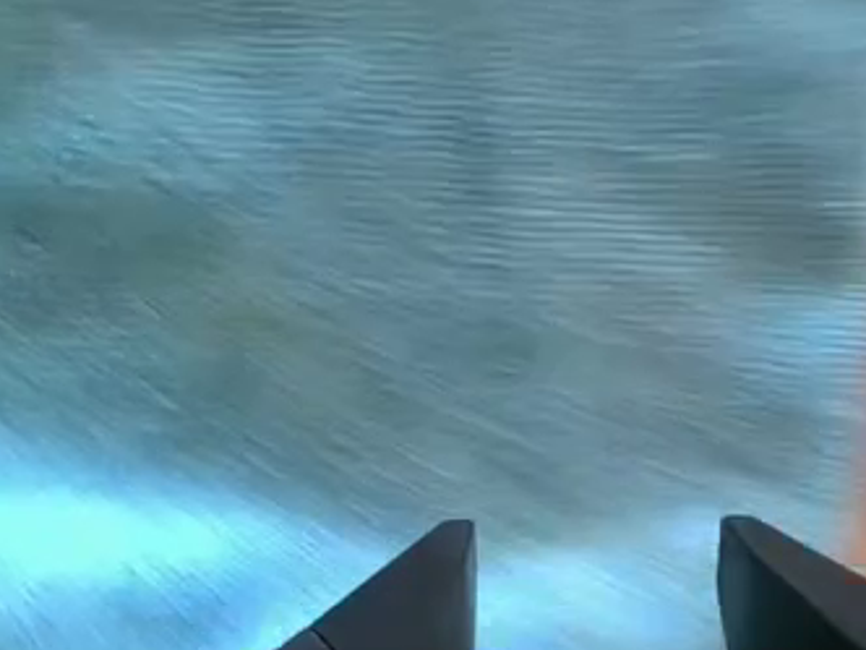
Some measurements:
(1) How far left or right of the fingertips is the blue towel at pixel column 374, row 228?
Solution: left by 1.3 in
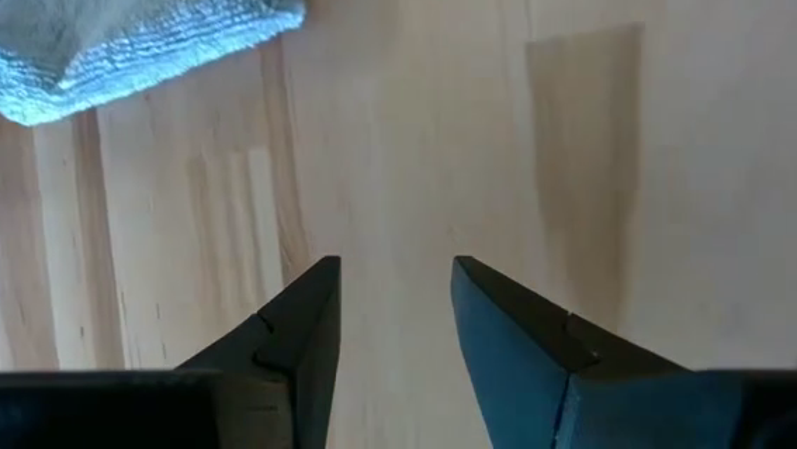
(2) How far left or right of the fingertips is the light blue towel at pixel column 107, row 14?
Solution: left by 4.2 in
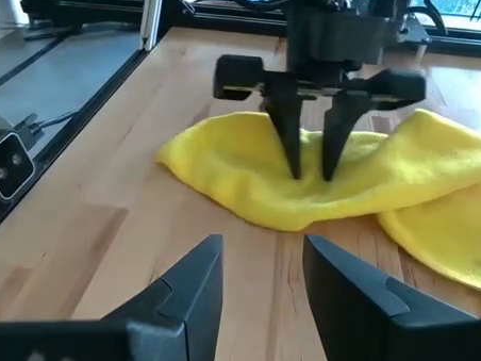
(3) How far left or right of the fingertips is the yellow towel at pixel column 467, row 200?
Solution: right by 7.1 in
